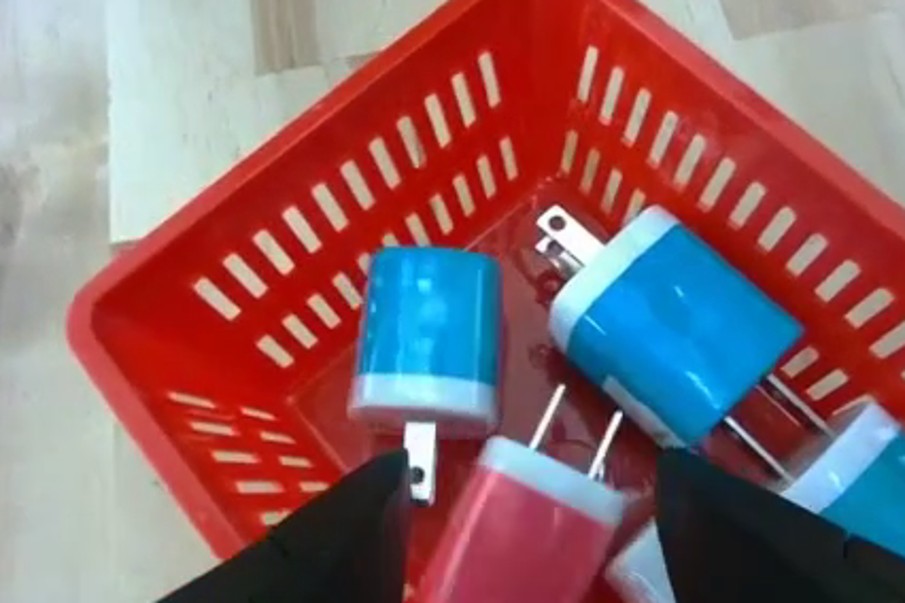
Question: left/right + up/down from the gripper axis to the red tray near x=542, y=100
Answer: The gripper should go 0.4cm right and 5.6cm up.

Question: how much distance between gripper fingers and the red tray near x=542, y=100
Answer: 8.3cm away.

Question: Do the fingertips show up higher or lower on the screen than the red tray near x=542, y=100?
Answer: The fingertips are lower in the picture.

